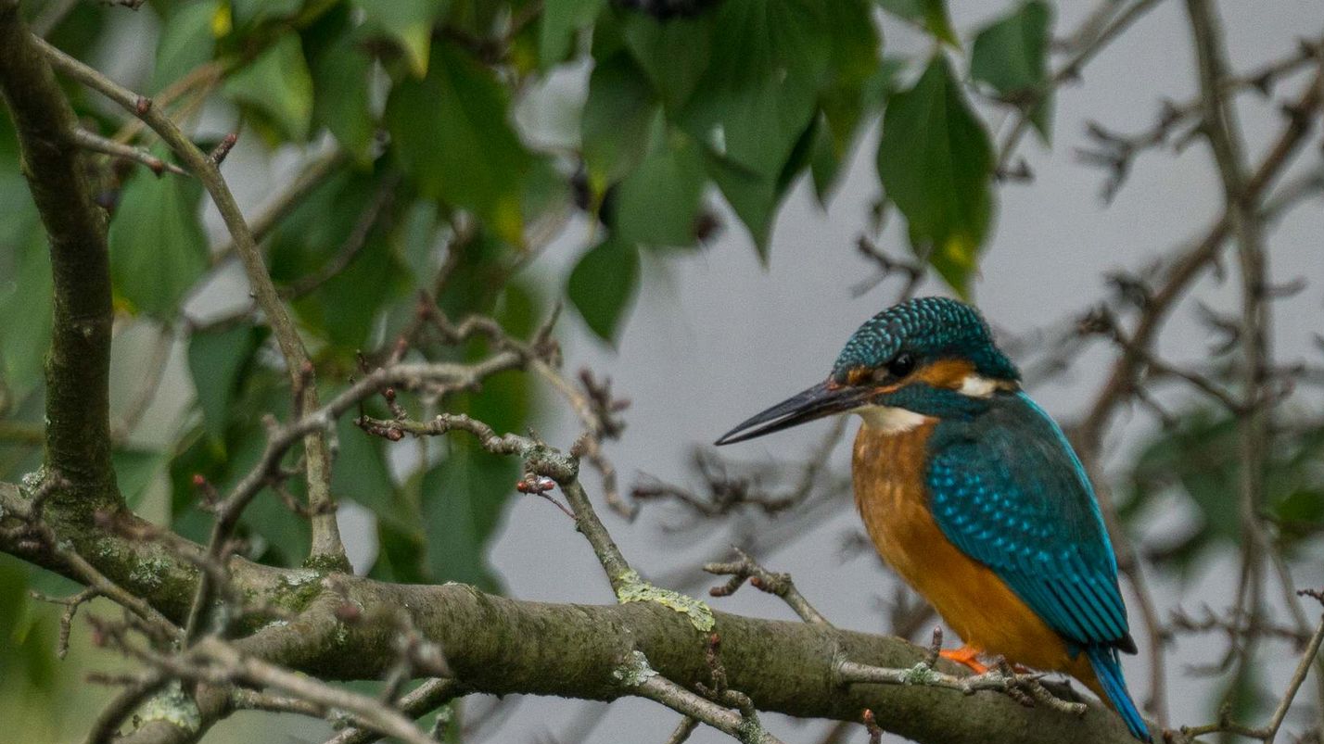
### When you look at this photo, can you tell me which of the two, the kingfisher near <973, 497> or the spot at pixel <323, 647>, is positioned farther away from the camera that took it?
The kingfisher near <973, 497>.

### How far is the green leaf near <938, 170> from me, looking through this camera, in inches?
23.1 inches.

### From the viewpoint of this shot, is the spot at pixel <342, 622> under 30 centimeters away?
Nope.

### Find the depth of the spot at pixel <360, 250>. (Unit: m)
0.610 meters.

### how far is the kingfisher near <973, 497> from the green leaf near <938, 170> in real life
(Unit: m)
0.131 meters.

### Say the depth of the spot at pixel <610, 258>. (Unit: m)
0.602 meters.

